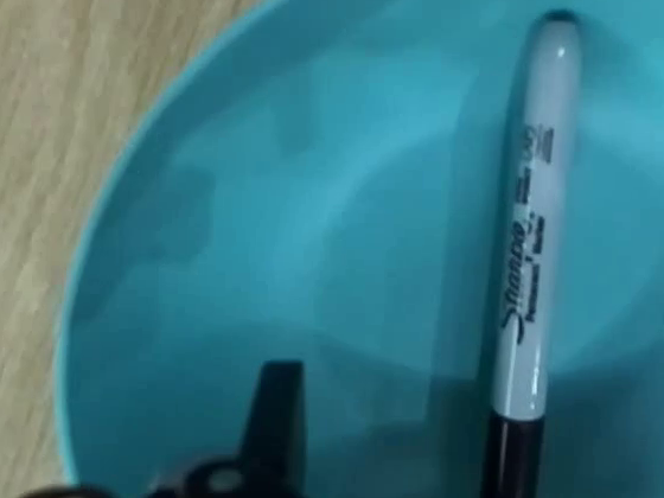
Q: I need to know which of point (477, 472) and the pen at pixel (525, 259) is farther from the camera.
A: point (477, 472)
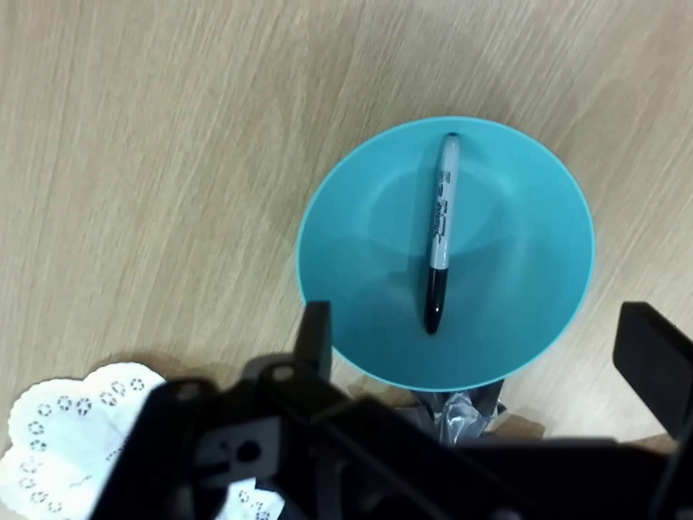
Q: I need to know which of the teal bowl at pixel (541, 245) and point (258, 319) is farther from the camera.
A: point (258, 319)
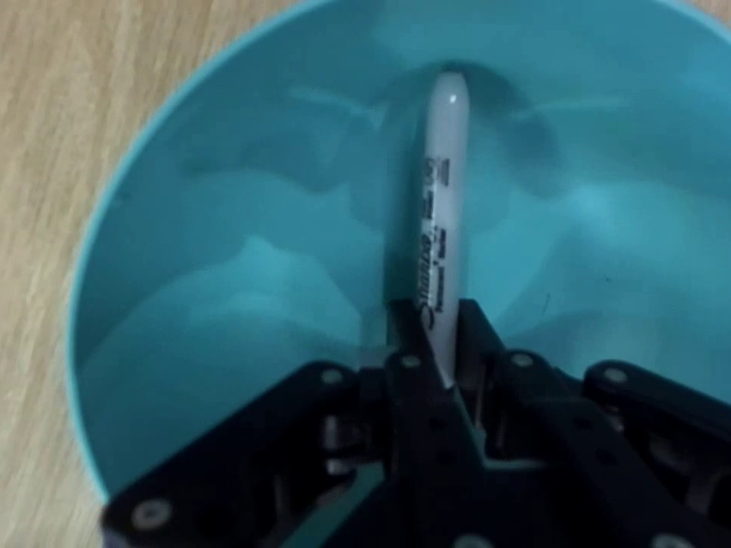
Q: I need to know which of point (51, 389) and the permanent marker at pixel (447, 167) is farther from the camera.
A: point (51, 389)
